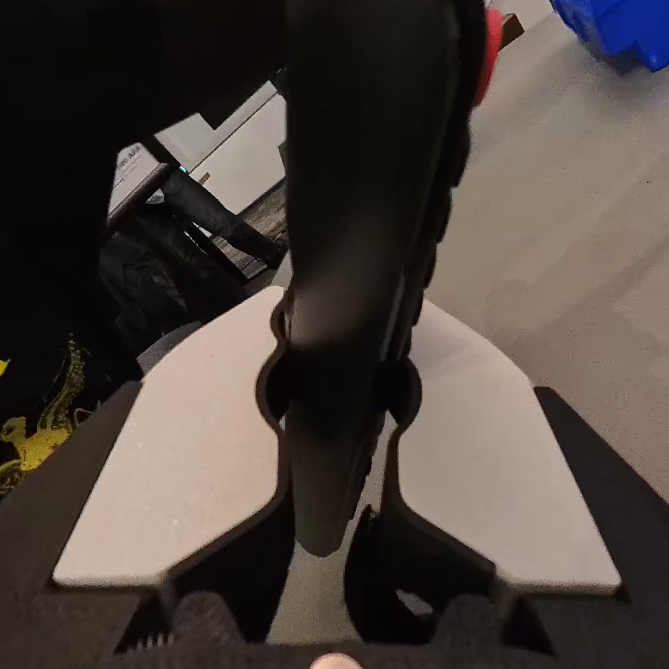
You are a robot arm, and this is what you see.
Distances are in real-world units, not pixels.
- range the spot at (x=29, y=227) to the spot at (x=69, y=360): 0.090 m
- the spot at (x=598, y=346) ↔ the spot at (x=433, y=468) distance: 0.148 m
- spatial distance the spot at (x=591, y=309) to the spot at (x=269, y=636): 0.186 m
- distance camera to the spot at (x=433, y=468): 0.078 m
